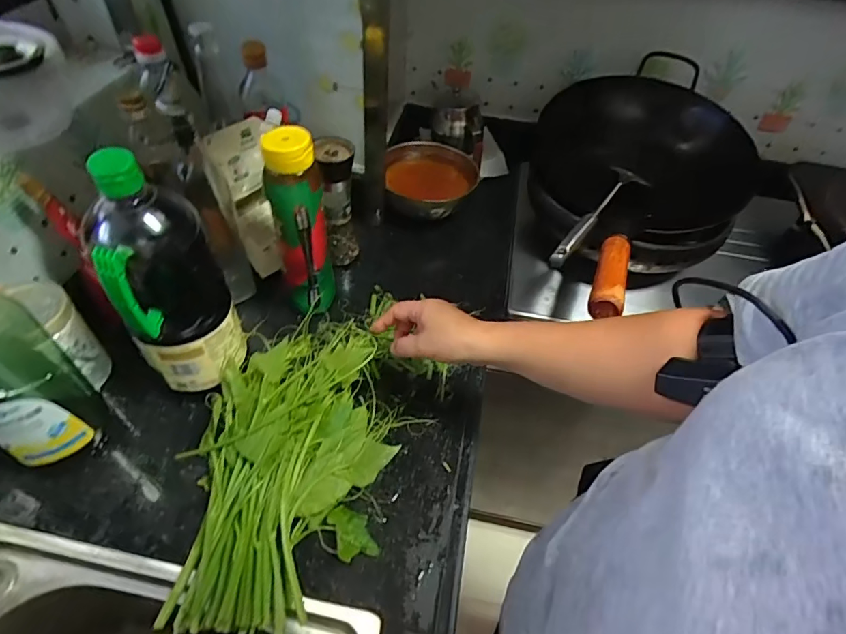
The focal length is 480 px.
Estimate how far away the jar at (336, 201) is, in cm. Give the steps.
Edge pixels: (334, 136), (340, 267)
Actual span ≈ 18.7 cm
Span in the image = √((340 - 334)² + (267 - 136)²) = 131 px
Distance from the camera = focal length · actual span / span in the image = 480 · 18.7 / 131 = 68.5 cm
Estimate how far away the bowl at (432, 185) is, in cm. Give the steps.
Edge pixels: (384, 179), (479, 179)
Actual span ≈ 16.3 cm
Span in the image = 479 - 384 = 95 px
Distance from the camera = focal length · actual span / span in the image = 480 · 16.3 / 95 = 82.4 cm
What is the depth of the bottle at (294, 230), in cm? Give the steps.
Edge pixels: (285, 125), (309, 311)
Actual span ≈ 23.1 cm
Span in the image = √((309 - 285)² + (311 - 125)²) = 188 px
Distance from the camera = focal length · actual span / span in the image = 480 · 23.1 / 188 = 59.0 cm
